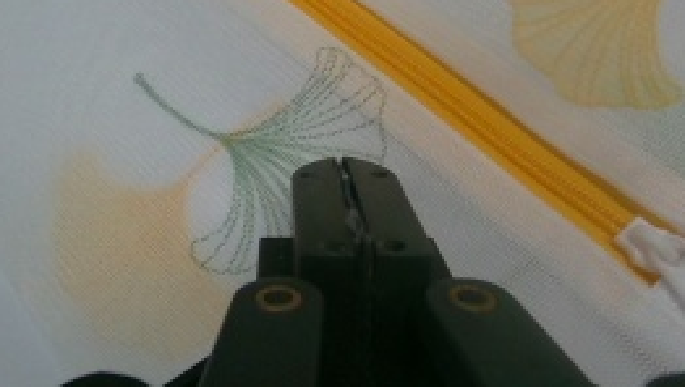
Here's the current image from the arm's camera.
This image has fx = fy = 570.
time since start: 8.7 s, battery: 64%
The zipper at pixel x=419, y=77 to pixel x=61, y=64, how far? In mm, please. Answer in JSON. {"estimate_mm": 90}
Taking depth into account, what's the distance between pixel x=375, y=126 and pixel x=9, y=351? In mm, please. Answer in JSON. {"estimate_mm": 90}
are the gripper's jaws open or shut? the jaws look shut, with their tips together.
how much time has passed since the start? it's been 8.7 s since the start.
What is the depth value of pixel x=375, y=126? In mm, please. Answer in JSON. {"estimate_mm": 121}
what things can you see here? white leaf-print fabric, a yellow zipper, a black gripper
What's the depth to the zipper at pixel x=419, y=77? In mm, please. Answer in JSON. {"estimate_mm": 123}
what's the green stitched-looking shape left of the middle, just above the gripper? a fan-shaped leaf design
